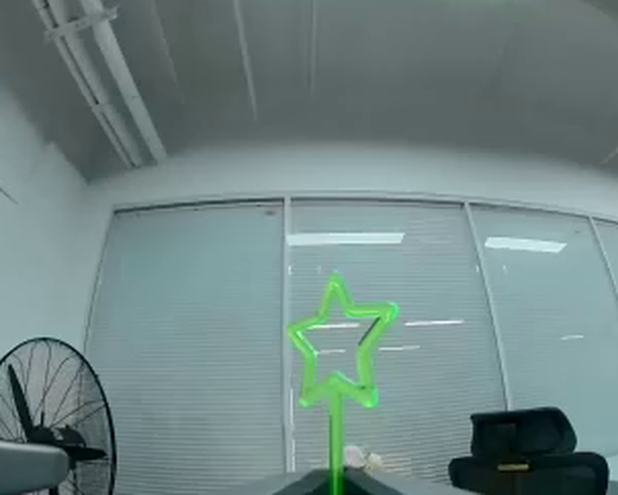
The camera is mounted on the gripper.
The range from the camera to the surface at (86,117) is 1.995 metres.
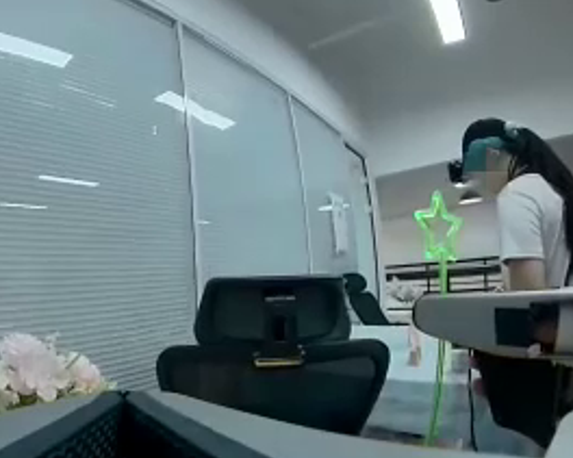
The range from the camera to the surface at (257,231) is 1.778 metres.
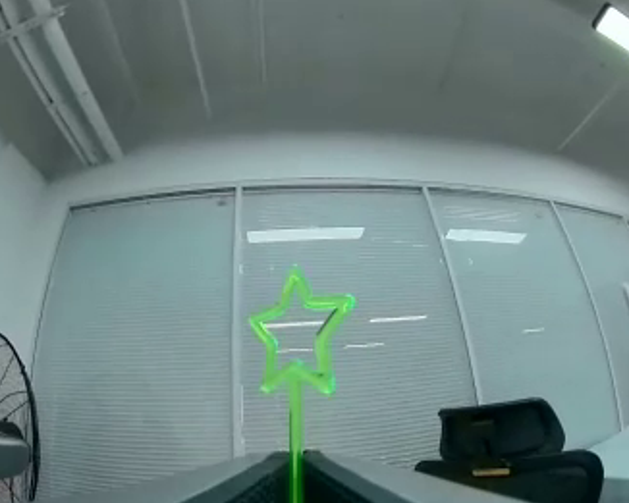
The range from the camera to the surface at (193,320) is 1.246 metres.
